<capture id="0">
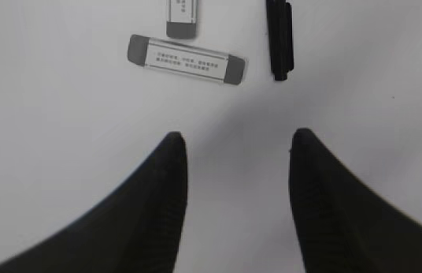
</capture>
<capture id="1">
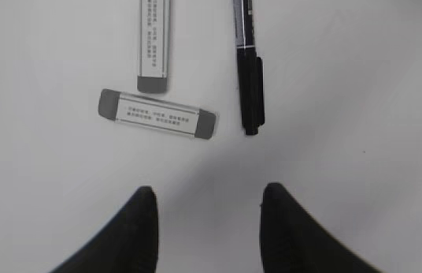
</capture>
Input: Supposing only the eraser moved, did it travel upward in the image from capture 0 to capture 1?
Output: no
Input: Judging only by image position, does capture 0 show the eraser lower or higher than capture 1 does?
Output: higher
